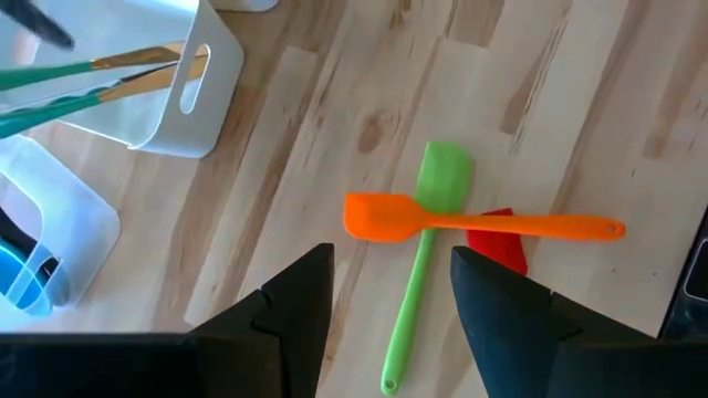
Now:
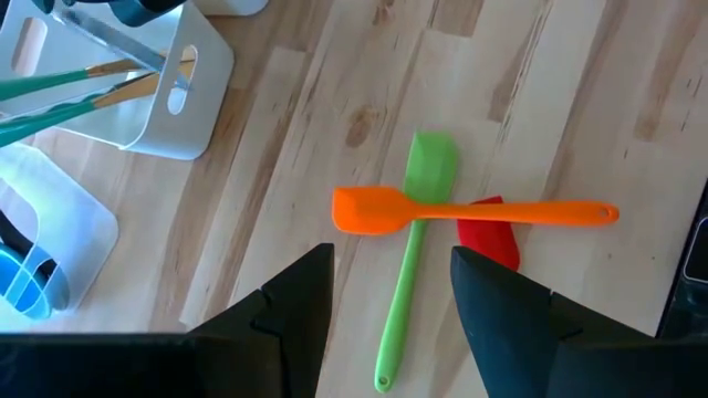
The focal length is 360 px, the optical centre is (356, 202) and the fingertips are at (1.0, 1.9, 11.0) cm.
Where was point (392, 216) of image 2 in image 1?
[403, 224]
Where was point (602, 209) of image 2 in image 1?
[609, 225]
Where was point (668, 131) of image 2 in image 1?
[676, 150]
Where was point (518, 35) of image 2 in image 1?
[534, 49]
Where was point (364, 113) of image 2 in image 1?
[377, 118]
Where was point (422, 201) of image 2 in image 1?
[433, 210]
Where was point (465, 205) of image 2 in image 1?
[475, 215]
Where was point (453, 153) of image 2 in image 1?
[465, 163]
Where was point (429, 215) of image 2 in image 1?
[440, 224]
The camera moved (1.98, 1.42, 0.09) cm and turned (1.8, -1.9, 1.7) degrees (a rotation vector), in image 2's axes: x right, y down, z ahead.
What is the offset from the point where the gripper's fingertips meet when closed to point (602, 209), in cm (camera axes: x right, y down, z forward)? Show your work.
In image 1: (609, 225)
Lens distortion: small
Corrected for the turn = (609, 225) rotated by (-1.8, 1.9, -1.7) degrees = (629, 229)
Shift in x = 629 - 602 = 27 px
Pixels from centre = 629 - 356 = 273 px
Depth = (focal length * move right - pixels from centre * move ahead) / shift = (360 * 1.98 - 273 * 0.09) / 27 = (712.8 - 24.57) / 27 = 688.23 / 27 = 25.5 cm
Right of the camera: about 17.7 cm
Down from the camera: about 0.5 cm
From the fingertips = (right, down, depth) - fingertips = (17.7, 0.5, 25.5) - (1.0, 1.9, 11.0) = (16.7, -1.4, 14.5) cm
Is that point where the fingertips would close? no
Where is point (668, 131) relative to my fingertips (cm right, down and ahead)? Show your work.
In image 1: (676, 150)
Lens distortion: small
Corrected for the turn = (676, 150) rotated by (-1.8, 1.9, -1.7) degrees = (695, 150)
Shift in x = 695 - 668 = 27 px
Pixels from centre = 695 - 356 = 339 px
Depth = (focal length * move right - pixels from centre * move ahead) / shift = (360 * 1.98 - 339 * 0.09) / 27 = (712.8 - 30.51) / 27 = 682.29 / 27 = 25.3 cm
Right of the camera: about 22.3 cm
Down from the camera: about -5.1 cm
From the fingertips = (right, down, depth) - fingertips = (22.3, -5.1, 25.3) - (1.0, 1.9, 11.0) = (21.3, -7.0, 14.3) cm
Is that point where the fingertips would close? no
